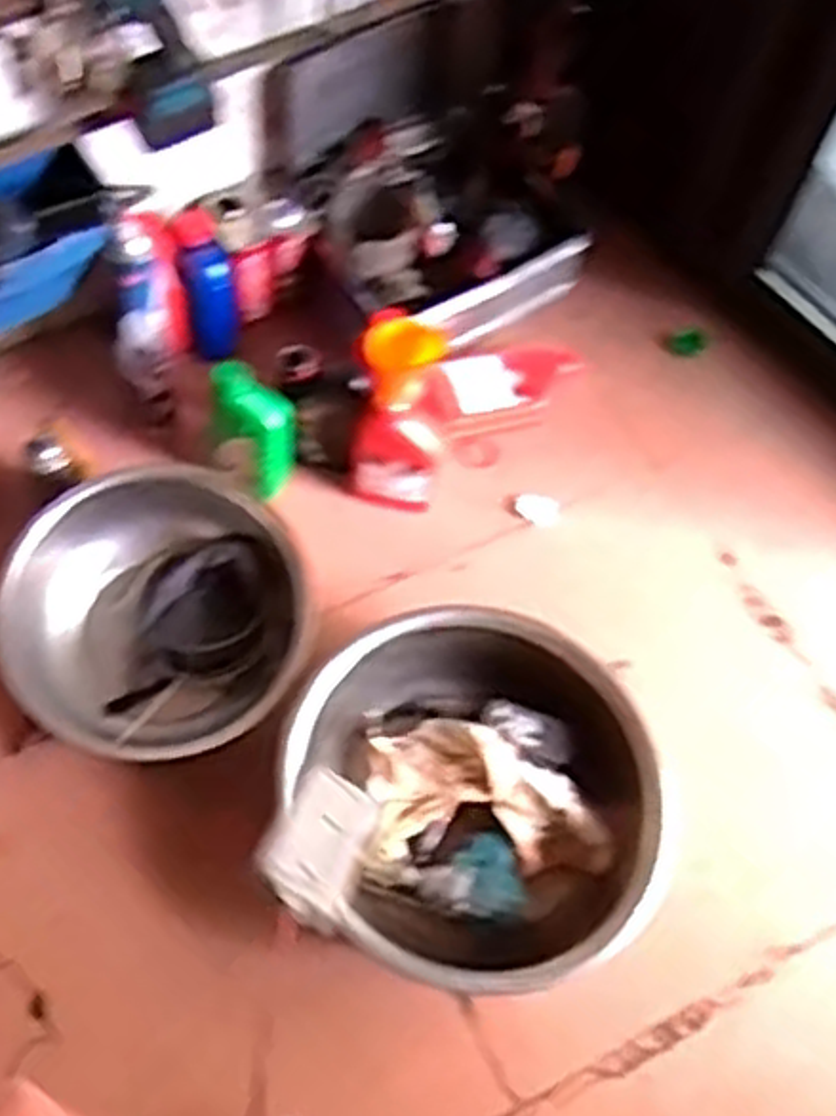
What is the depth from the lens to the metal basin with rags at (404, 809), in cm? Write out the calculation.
Opposite edges: (256, 847), (663, 844)
Actual span parallel to the image plane ≈ 45.7 cm
Span in pixels = √((663 - 256)² + (847 - 844)²) = 407 px
Focal length ≈ 1160 px
Distance from the camera = focal length × actual span / span in pixels = 1160 × 45.7 / 407 = 130.3 cm
